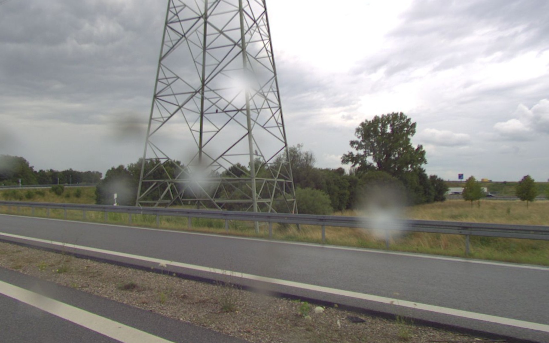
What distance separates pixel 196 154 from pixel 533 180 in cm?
6448

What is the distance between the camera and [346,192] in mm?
79596

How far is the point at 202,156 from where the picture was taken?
4042 centimetres

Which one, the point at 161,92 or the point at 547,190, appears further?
the point at 547,190

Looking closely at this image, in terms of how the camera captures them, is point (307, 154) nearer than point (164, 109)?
No

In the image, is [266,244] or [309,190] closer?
[266,244]

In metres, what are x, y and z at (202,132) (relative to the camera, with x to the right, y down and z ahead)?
(-6.92, -3.64, 40.25)

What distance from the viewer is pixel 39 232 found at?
14075 mm

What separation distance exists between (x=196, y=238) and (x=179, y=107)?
973 inches

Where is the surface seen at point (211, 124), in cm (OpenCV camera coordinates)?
(-593, -430, 3981)

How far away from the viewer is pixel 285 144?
37.8m

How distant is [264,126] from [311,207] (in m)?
18.5

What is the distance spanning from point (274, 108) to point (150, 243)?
89.7 feet

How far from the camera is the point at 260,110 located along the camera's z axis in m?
32.3

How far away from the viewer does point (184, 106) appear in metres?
31.7

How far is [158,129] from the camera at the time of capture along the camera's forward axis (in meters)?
32.0

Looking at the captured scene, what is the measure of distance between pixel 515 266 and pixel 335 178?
2823 inches

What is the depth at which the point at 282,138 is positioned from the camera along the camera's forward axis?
36.9m

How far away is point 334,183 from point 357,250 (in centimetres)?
7021

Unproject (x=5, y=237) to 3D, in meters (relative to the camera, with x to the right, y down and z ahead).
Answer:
(-7.93, 1.89, 11.91)

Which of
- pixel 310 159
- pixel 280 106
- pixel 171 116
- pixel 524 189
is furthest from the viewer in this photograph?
pixel 524 189

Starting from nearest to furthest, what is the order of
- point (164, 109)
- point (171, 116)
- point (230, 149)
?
point (230, 149) < point (164, 109) < point (171, 116)

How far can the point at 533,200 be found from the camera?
3073 inches
